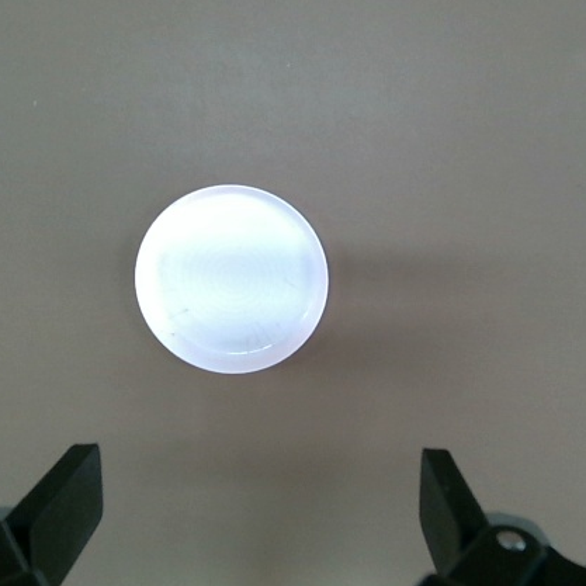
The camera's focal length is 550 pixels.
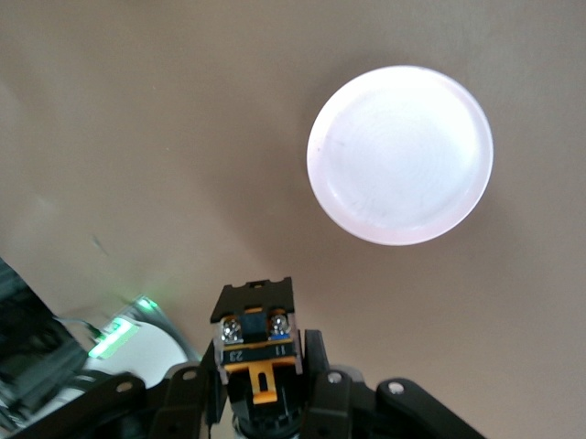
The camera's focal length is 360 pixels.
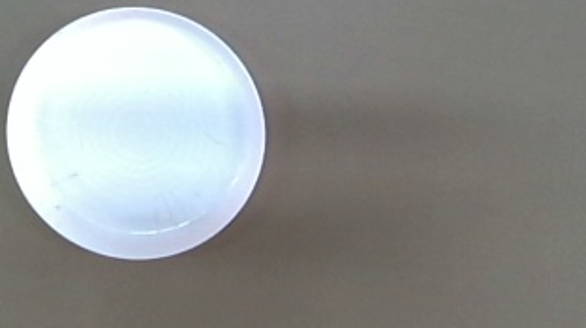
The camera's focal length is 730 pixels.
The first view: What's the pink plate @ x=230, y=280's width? 7.4 in or so.
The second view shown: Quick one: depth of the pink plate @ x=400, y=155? About 14.7 in from the camera.
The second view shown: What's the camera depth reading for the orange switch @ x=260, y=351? Its depth is about 4.7 in.
